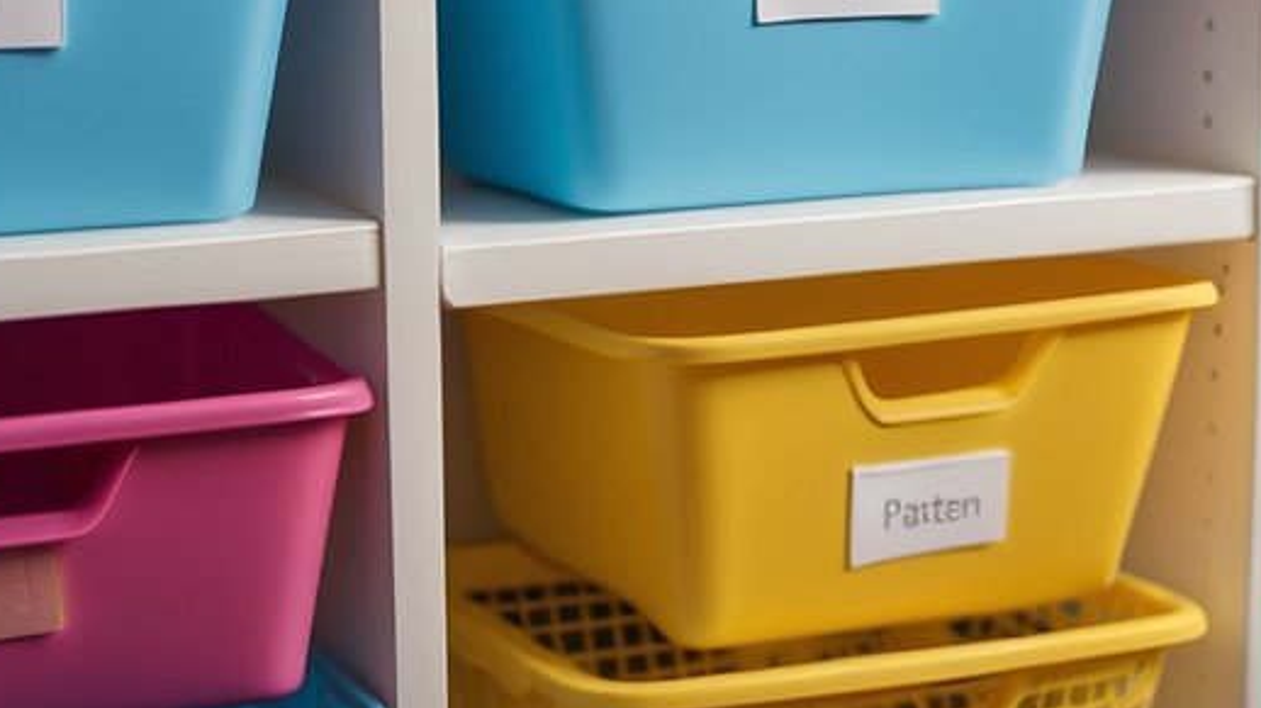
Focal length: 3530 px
What distance separates the yellow plastic bin near (833, 436) from the camera? Reply in plain English.

Looking through the camera, the yellow plastic bin near (833, 436) is about 1.40 m away.

What distance separates the yellow plastic bin near (833, 436) from the point at (208, 585)? Reply in plain English.

The distance from the yellow plastic bin near (833, 436) to the point at (208, 585) is 0.25 m.

What is the depth value of the point at (322, 239)? Reply in plain English.

The point at (322, 239) has a depth from the camera of 1.30 m.

